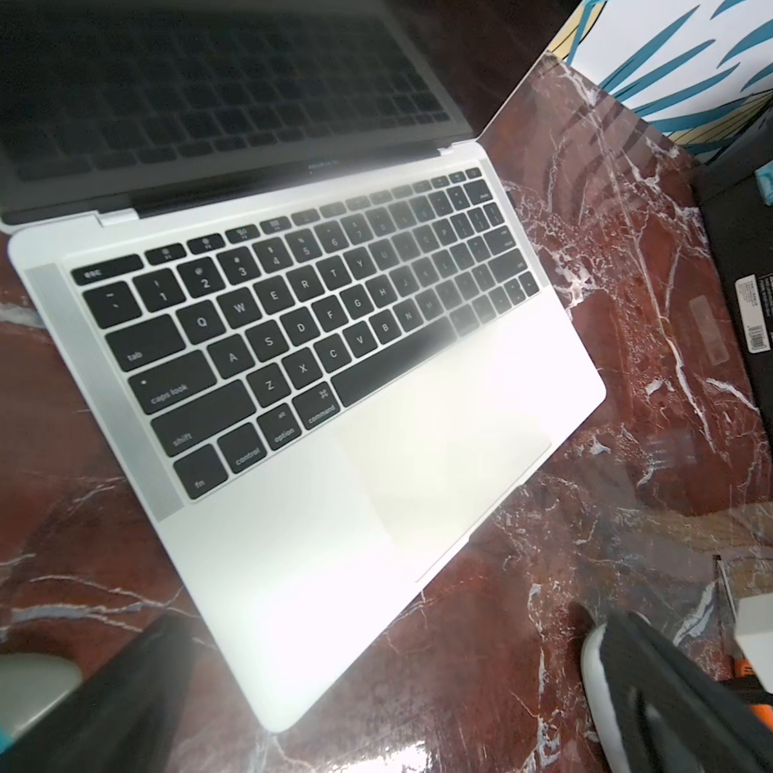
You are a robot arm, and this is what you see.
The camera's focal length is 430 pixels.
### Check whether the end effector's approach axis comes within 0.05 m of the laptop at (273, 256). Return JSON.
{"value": false}

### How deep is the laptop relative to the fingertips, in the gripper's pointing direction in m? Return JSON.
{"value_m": 0.165}

